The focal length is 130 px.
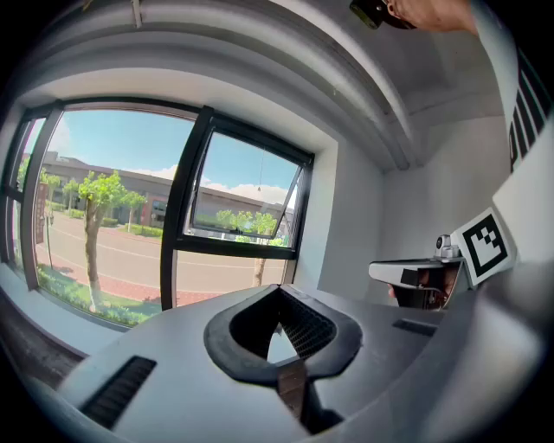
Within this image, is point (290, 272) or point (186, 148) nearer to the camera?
point (186, 148)

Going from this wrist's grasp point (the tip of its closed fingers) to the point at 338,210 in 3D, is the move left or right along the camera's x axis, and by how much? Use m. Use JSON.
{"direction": "right", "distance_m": 0.422}

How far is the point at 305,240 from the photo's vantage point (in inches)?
39.48

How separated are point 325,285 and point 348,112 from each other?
1301 mm

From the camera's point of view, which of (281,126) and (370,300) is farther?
(370,300)

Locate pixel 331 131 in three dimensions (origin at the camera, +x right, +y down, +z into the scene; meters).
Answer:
(0.391, -0.666, 0.816)

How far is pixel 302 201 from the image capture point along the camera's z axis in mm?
1067

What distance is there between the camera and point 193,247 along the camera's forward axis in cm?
70.8

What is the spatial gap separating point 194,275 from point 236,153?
978 mm

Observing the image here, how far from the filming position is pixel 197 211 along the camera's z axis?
93.7 centimetres

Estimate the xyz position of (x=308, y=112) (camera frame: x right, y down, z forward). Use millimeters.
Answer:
(204, -739, 713)

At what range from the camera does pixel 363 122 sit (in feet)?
2.591

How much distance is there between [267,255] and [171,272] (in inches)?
25.10

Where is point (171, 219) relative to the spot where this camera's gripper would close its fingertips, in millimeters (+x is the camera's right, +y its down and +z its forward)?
(-603, -68, 505)

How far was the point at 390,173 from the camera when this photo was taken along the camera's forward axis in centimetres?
131.4

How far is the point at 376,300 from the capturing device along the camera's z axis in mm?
1183

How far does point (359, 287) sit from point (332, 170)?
119.4 centimetres

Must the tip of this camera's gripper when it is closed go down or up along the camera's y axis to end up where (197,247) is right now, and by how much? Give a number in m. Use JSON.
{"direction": "down", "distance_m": 0.106}

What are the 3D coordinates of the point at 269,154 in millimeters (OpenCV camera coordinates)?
(-72, -574, 1035)

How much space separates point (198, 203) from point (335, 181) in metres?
1.030

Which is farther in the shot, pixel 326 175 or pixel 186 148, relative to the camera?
pixel 326 175

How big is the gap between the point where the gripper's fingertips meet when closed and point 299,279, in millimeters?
977

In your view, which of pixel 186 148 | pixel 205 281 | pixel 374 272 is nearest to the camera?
pixel 374 272

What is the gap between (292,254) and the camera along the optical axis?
1051 millimetres

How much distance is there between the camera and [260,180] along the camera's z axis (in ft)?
3.506

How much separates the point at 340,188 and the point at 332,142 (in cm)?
36.6

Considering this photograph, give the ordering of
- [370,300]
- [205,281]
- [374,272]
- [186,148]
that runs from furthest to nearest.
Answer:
[370,300], [205,281], [186,148], [374,272]
